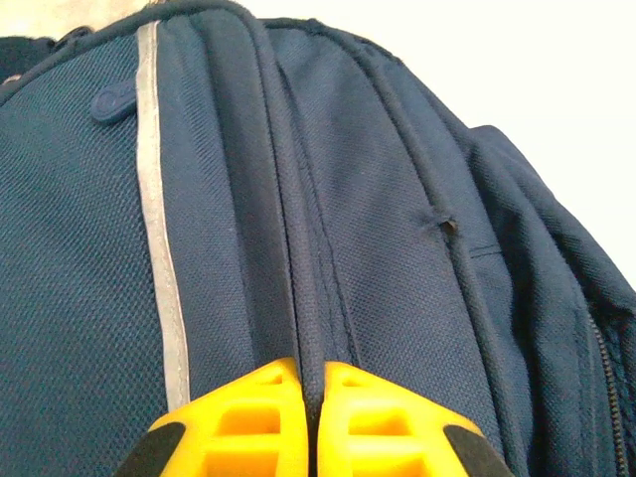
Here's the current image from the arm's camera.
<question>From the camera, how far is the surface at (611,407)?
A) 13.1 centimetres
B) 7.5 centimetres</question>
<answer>A</answer>
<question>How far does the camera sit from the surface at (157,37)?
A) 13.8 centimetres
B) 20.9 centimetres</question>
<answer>A</answer>
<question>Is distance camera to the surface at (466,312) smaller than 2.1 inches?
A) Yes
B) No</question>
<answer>B</answer>
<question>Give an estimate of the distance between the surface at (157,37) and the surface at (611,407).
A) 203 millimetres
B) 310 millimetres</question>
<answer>A</answer>
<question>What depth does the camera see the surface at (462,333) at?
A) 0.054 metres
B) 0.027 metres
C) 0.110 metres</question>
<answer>C</answer>
